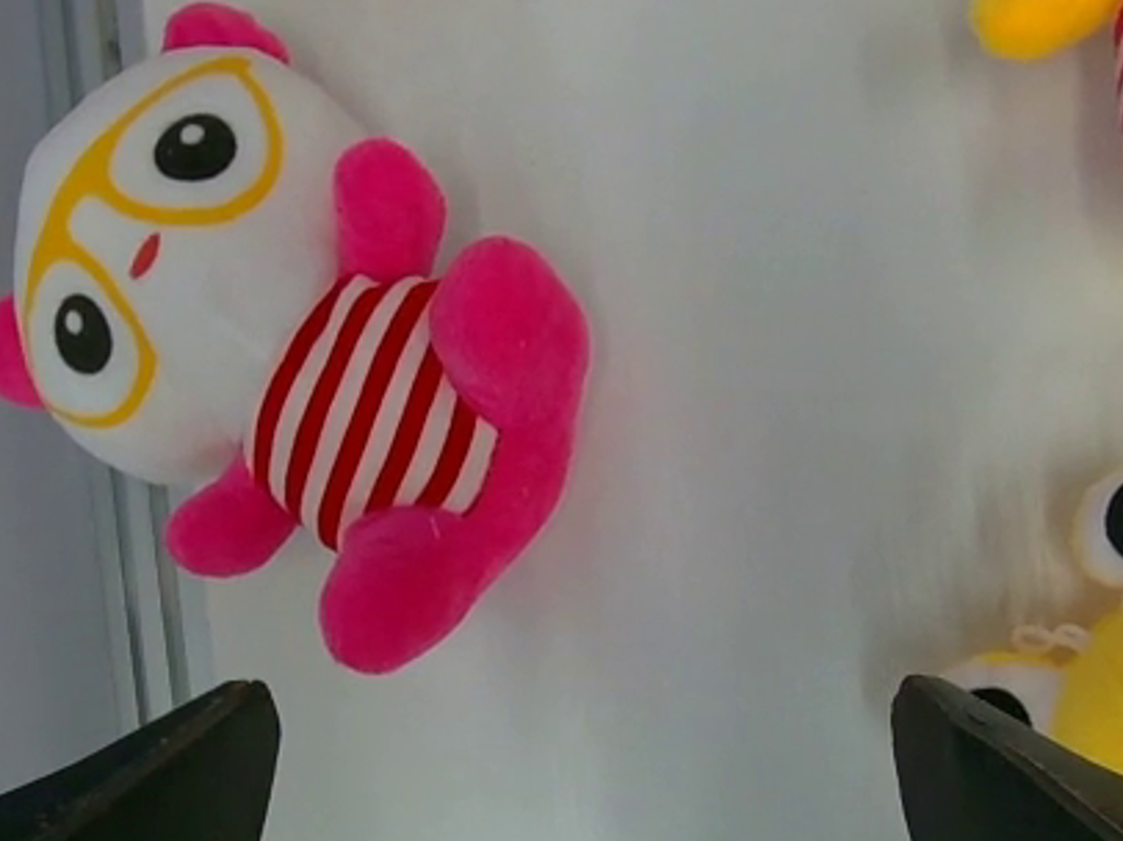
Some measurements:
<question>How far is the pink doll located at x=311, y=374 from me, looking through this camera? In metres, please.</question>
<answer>0.279m</answer>
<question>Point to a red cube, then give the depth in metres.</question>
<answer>No red cube in this image</answer>
